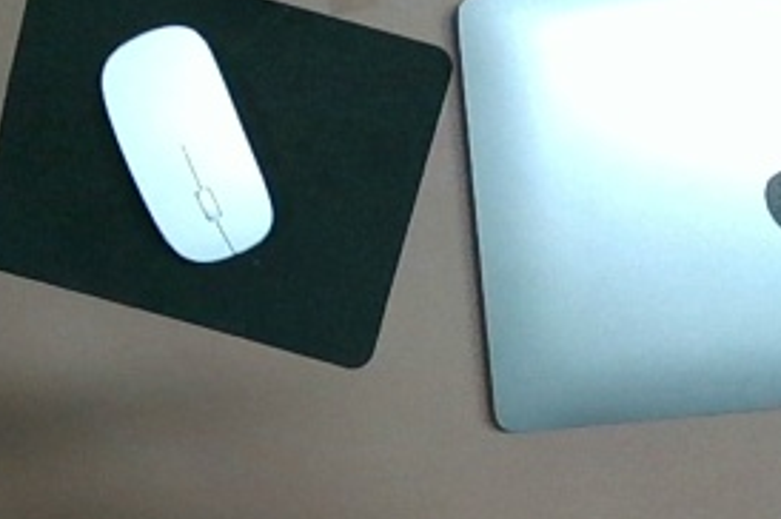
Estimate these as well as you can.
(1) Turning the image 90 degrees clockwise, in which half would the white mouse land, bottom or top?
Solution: Top.
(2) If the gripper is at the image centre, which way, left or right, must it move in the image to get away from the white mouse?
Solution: Right.
